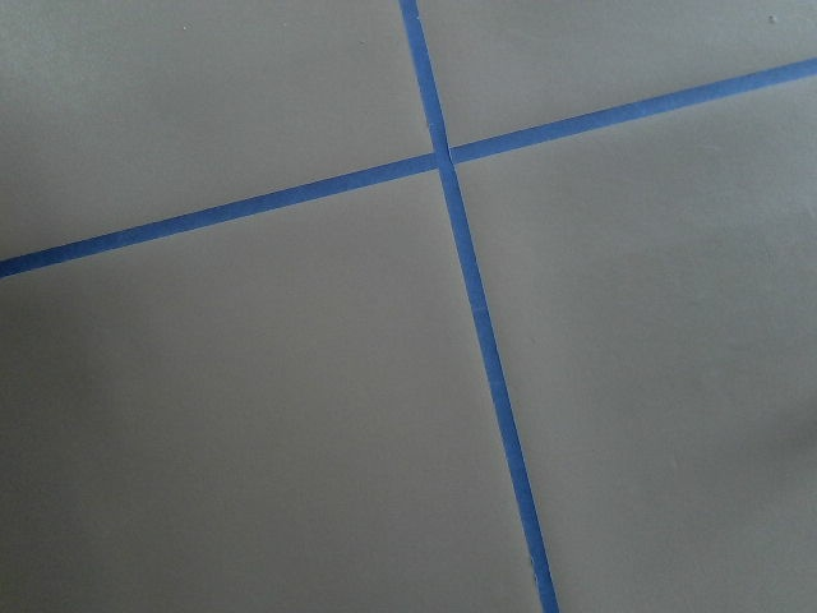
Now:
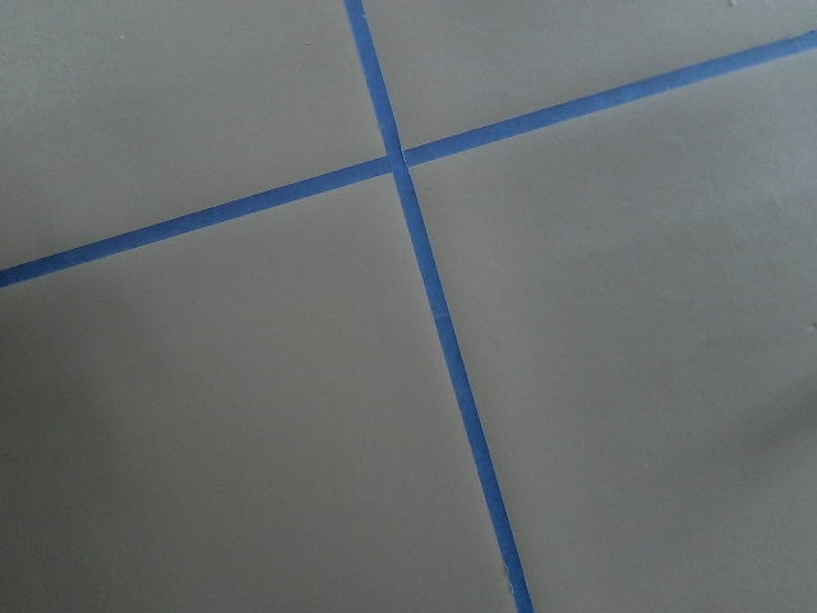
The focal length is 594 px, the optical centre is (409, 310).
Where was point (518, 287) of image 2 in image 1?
[556, 285]
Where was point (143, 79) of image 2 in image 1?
[202, 69]
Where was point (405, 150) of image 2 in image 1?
[452, 147]
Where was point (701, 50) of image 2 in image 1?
[742, 64]
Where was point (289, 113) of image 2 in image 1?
[341, 107]
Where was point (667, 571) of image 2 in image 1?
[689, 569]
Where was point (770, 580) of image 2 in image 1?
[790, 582]
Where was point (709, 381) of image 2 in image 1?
[737, 384]
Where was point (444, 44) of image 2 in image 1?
[494, 47]
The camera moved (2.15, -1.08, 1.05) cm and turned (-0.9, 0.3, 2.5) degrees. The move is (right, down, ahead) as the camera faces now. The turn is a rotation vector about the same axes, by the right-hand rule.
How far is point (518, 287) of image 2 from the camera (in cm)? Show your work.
Same point in image 1: (556, 285)
Lens distortion: small
With the camera's turn undone = (556, 285) rotated by (0.9, -0.3, -2.5) degrees = (551, 269)
Shift in x = 551 - 518 = 33 px
Pixels from centre = 551 - 409 = 142 px
Depth = (focal length * move right - pixels from centre * move ahead) / shift = (594 * 2.15 - 142 * 1.05) / 33 = (1277.1 - 149.1) / 33 = 1128 / 33 = 34.2 cm
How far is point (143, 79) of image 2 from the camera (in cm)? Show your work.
Same point in image 1: (202, 69)
Lens distortion: small
With the camera's turn undone = (202, 69) rotated by (0.9, -0.3, -2.5) degrees = (187, 67)
Shift in x = 187 - 143 = 44 px
Pixels from centre = 187 - 409 = -222 px
Depth = (focal length * move right - pixels from centre * move ahead) / shift = (594 * 2.15 - (-222) * 1.05) / 44 = (1277.1 - (-233.1)) / 44 = 1510.2 / 44 = 34.3 cm
